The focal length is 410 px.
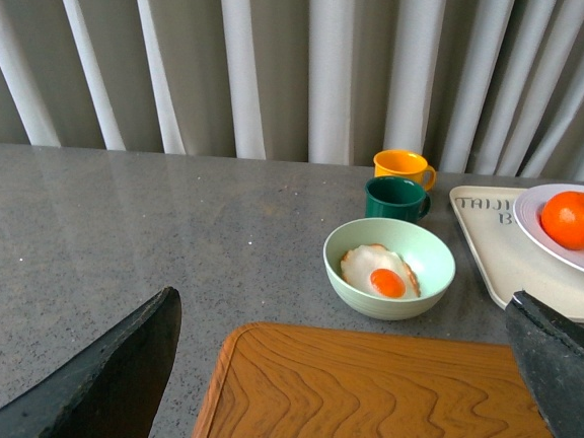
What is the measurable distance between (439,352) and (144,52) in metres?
0.64

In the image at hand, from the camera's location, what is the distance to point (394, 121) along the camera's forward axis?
643mm

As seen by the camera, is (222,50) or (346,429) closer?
(346,429)

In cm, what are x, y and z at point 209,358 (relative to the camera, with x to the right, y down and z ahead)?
(-7.2, 12.2, 35.7)

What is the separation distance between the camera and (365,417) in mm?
300

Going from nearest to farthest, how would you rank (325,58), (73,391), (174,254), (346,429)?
1. (73,391)
2. (346,429)
3. (174,254)
4. (325,58)

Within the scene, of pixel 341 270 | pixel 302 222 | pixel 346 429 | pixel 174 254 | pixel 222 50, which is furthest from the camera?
pixel 222 50

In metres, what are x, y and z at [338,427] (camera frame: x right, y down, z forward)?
(0.034, 0.152, 0.294)

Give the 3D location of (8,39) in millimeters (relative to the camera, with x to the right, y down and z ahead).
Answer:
(-447, -284, 645)

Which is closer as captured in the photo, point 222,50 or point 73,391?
point 73,391

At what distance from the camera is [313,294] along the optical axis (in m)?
0.43

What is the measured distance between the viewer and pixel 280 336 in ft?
1.21

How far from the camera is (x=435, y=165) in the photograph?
0.70 metres

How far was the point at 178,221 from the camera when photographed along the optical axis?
1.815 ft

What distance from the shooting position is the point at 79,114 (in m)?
0.76

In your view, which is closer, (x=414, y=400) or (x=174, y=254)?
(x=414, y=400)

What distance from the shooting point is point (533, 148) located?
0.65 metres

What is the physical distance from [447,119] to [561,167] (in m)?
0.22

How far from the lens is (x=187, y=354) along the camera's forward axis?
0.36m

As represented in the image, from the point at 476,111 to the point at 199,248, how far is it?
0.45 metres

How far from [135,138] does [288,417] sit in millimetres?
608

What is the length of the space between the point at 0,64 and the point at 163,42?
0.991 feet

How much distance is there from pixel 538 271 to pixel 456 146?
0.26m
